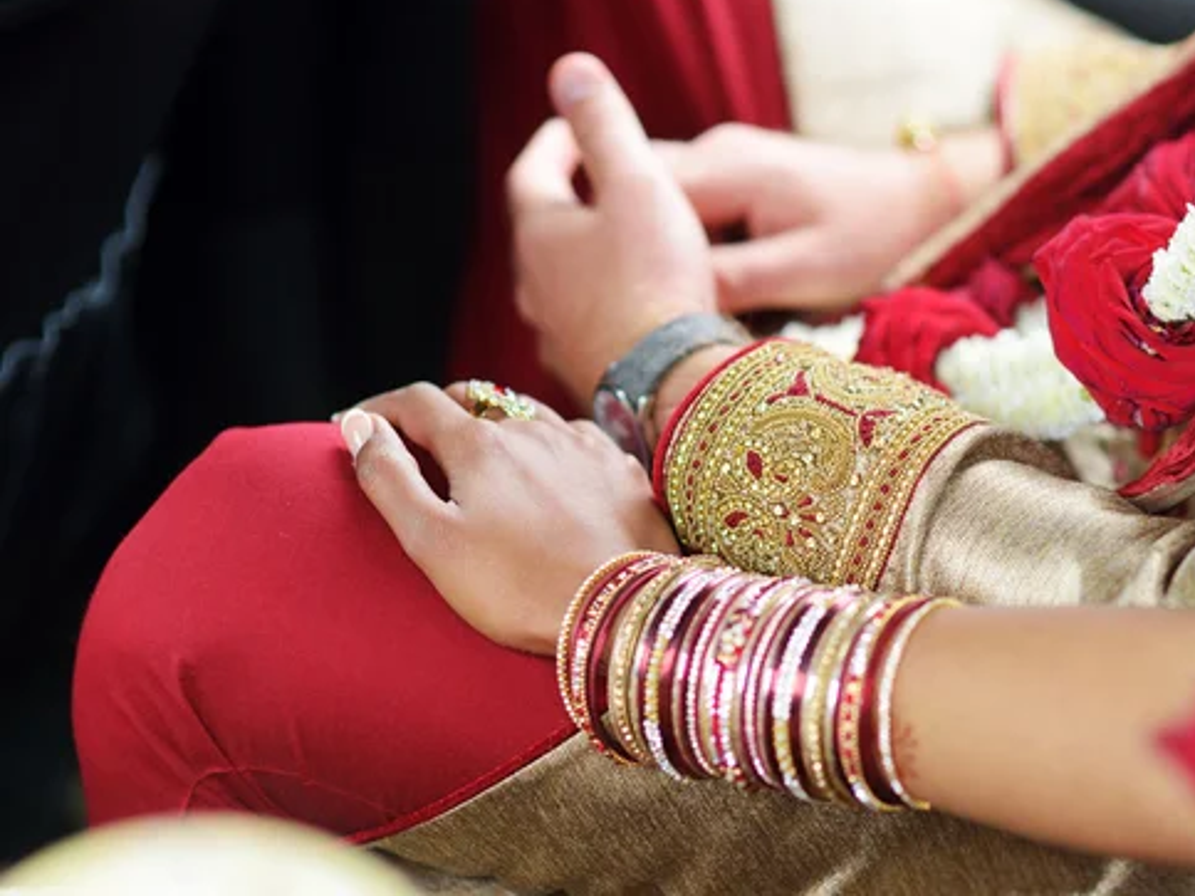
With the gold bracelet seen at (889, 694) as zero, what's the depth of the point at (503, 451) in centimeters? Roughly is fine. Digits only.
Answer:
15
How far apart are the point at (1023, 716) and the gold bangle seen at (859, 704) in real space, point to point in centimeters? Roughly is fine. Digits only.
Answer:
6
I need to know if the point at (1104, 147) is closer than 210cm to the camera. Answer yes or no.
Answer:
Yes
For the gold bangle seen at (859, 704) and the point at (1146, 290), whose distance to the camera is larger?
Answer:
point at (1146, 290)
Find the depth of the point at (1023, 716). Answer in centimeters. Roughly is fine. Digits only.
Answer:
76
